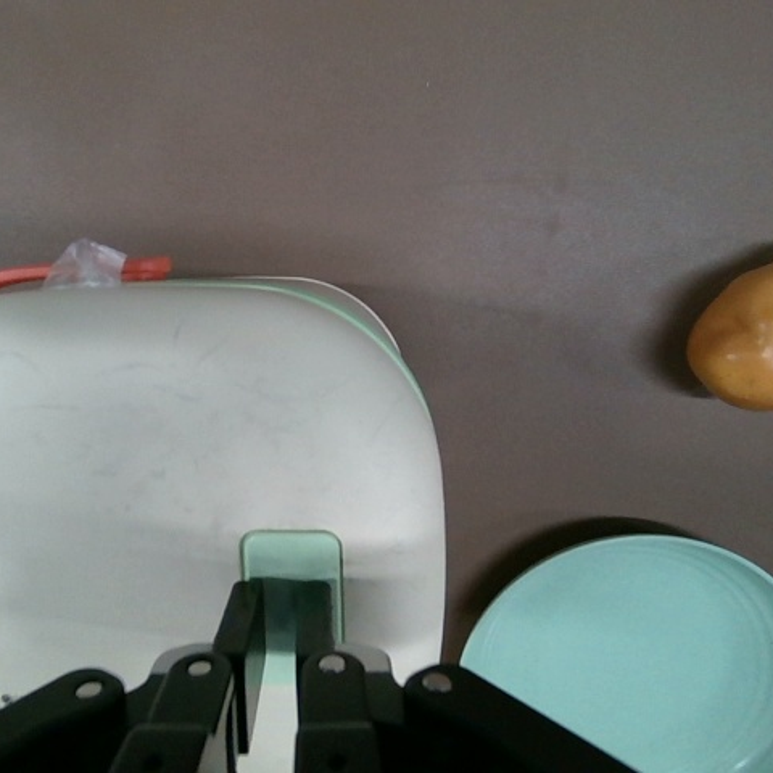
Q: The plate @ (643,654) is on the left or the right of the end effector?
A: Right, that's it.
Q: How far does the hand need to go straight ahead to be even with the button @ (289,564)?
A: That'd be 0.007 m.
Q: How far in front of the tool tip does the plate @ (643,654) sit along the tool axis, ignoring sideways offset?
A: 0.184 m more.
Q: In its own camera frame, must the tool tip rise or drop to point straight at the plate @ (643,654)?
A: Go down.
